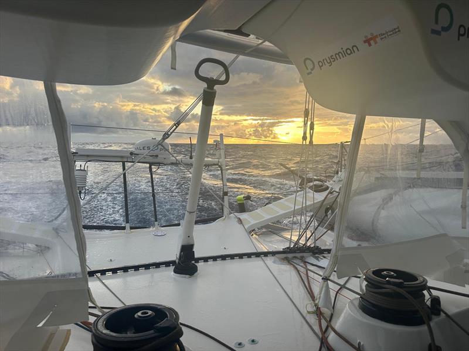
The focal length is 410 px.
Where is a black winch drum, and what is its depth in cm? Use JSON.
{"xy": [393, 299], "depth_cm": 123.8}
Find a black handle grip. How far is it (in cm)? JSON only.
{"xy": [210, 79], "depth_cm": 179.4}
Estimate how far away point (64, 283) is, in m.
1.077
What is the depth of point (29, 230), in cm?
104.0
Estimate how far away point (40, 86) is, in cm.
106.5
